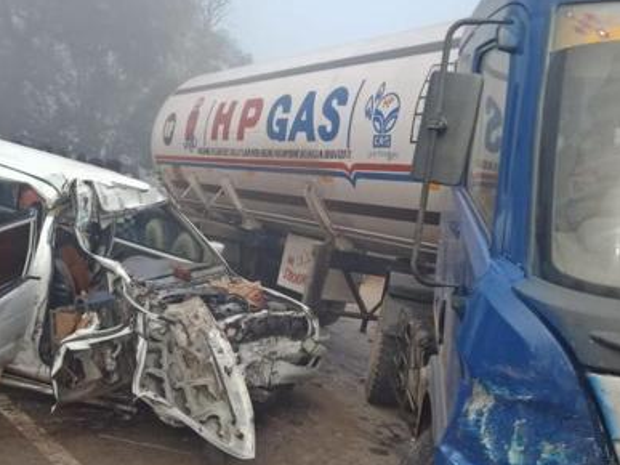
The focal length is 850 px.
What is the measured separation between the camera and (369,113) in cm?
710

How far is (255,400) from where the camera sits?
558cm

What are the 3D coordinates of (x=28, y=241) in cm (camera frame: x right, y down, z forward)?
(-188, 6, 560)

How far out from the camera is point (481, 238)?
3079mm

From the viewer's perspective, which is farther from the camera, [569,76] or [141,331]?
[141,331]

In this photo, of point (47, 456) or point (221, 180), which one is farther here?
point (221, 180)

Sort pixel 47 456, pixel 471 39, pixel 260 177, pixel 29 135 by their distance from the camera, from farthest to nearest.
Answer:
pixel 29 135 > pixel 260 177 > pixel 47 456 > pixel 471 39

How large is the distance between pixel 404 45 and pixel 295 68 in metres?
1.82

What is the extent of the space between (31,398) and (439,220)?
3.08m

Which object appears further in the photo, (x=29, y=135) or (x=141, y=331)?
(x=29, y=135)

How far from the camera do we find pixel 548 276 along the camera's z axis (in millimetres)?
2524

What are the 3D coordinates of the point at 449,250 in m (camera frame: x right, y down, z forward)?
(0.71, 0.09, 4.38)

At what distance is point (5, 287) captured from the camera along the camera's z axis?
5.21 metres

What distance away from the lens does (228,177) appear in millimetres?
9557

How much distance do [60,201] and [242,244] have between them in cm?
458

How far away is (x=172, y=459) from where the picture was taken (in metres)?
5.13

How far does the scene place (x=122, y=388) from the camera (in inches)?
205

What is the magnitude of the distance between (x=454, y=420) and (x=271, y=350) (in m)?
3.14

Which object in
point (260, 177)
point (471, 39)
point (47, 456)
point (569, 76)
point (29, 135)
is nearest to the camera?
point (569, 76)

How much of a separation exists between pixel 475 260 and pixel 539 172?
53 cm

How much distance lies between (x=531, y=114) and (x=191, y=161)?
8136 millimetres

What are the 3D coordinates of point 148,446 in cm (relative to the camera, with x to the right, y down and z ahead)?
(-102, 134, 528)

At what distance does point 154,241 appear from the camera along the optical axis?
6.82 metres
